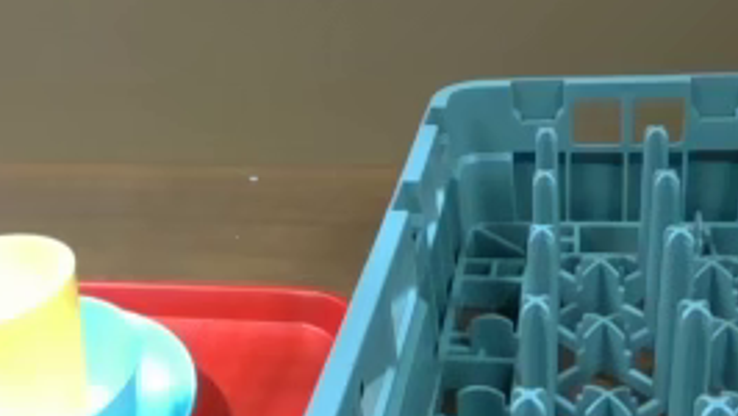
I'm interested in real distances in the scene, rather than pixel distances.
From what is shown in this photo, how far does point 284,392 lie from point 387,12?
309 millimetres

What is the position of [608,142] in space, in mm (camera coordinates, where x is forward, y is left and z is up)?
(507, -136, 37)

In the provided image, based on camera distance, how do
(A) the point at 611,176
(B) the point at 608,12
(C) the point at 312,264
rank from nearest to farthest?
(A) the point at 611,176 → (C) the point at 312,264 → (B) the point at 608,12

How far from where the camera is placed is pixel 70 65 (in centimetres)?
69.7

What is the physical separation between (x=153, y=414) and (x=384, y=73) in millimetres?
342

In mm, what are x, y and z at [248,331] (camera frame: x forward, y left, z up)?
(470, 62, -64)

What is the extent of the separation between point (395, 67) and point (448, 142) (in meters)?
0.191

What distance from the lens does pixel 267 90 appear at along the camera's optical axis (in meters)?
0.674

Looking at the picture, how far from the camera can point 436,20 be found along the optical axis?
2.052ft

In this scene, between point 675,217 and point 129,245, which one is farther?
point 129,245

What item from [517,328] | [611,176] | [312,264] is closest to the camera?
[517,328]

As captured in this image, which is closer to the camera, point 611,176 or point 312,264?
point 611,176

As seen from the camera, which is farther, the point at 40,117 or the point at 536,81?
the point at 40,117

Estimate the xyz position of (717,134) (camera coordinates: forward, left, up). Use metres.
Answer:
(0.483, -0.189, 0.040)

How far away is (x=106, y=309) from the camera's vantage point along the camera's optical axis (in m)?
0.416

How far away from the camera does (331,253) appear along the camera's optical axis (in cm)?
55.2

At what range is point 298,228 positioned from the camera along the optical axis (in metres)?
0.588

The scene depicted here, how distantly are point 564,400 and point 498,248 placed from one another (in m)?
0.133

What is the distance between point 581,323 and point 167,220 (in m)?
0.322

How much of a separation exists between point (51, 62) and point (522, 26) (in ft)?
1.187

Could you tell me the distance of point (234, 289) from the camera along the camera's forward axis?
0.478 metres

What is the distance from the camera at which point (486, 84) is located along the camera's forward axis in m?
0.493

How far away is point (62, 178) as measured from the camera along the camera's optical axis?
2.317 feet
